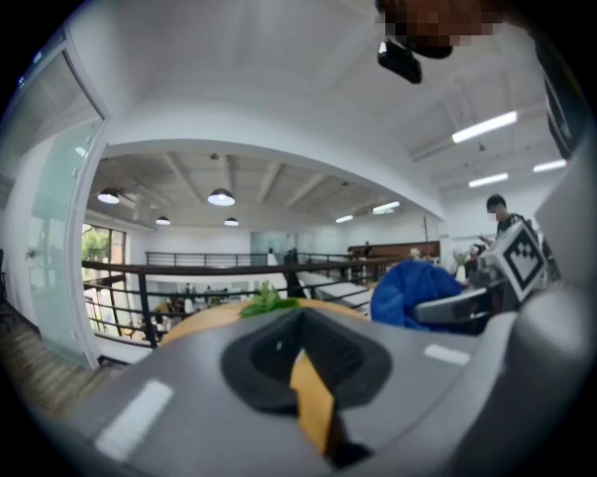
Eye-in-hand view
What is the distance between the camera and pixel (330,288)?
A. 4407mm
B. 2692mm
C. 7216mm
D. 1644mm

A

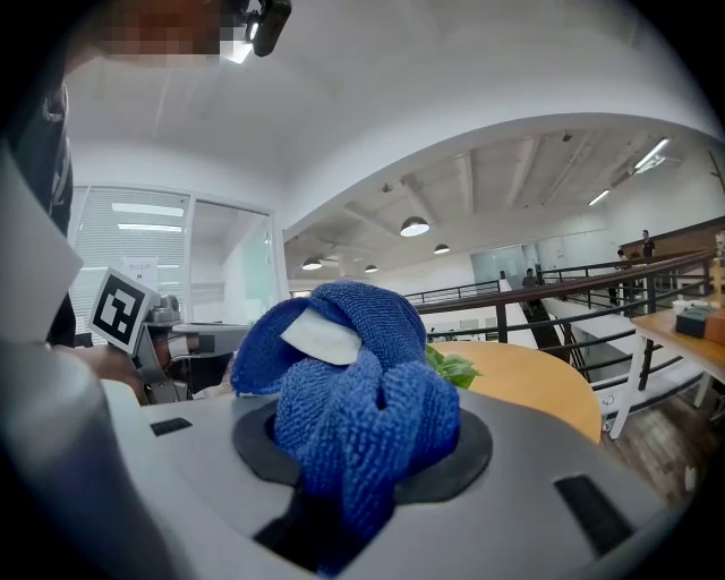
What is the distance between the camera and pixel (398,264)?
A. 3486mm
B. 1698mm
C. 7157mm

C

